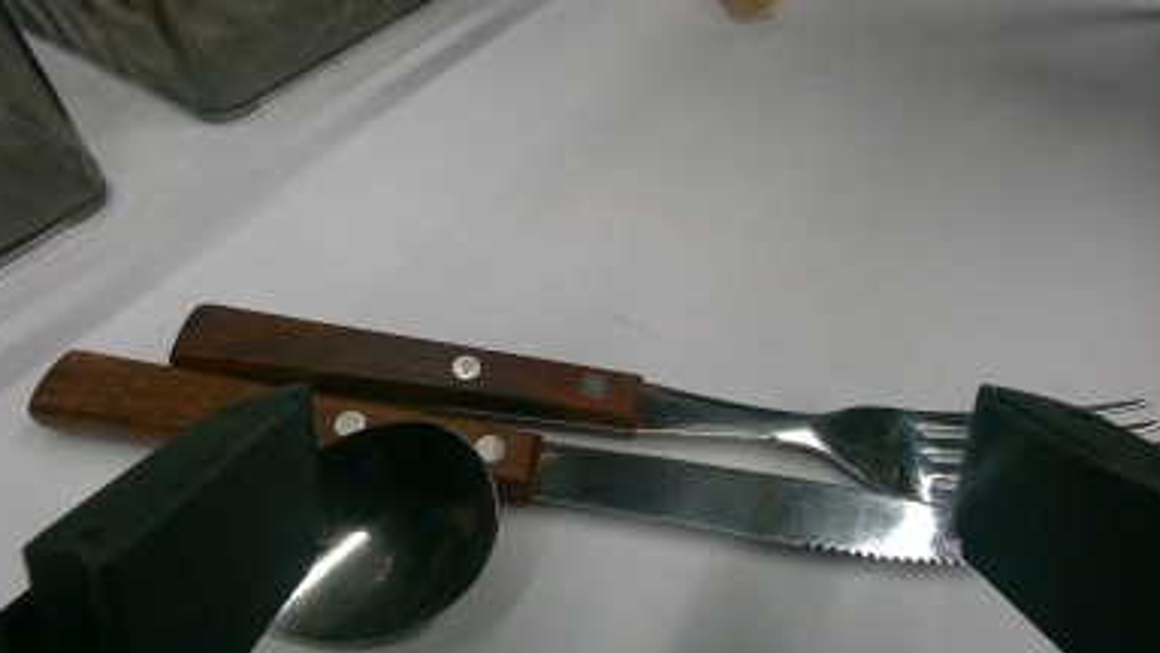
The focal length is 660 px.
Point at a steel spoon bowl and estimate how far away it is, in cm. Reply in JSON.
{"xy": [406, 482], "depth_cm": 11.5}
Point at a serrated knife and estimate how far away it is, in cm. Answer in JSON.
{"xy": [104, 391], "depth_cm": 12.4}
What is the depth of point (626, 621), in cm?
11.8
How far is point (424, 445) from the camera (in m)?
0.116
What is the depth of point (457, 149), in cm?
19.4
